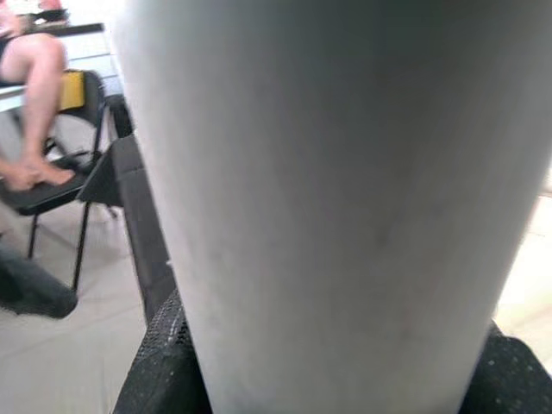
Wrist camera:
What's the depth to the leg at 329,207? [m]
0.045 metres
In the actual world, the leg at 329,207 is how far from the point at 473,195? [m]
0.018 metres
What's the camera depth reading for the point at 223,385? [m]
0.061 metres
